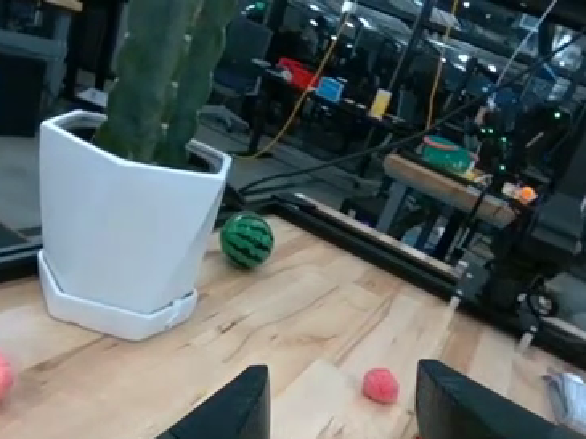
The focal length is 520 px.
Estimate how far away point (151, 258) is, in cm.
37.8
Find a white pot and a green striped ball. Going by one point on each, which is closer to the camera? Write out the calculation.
White pot: pixel (129, 211), depth: about 35.3 cm
Green striped ball: pixel (246, 233), depth: about 57.9 cm
Comparison: 35.3 < 57.9
Closer: white pot
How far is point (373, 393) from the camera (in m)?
0.451
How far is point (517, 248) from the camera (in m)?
0.701
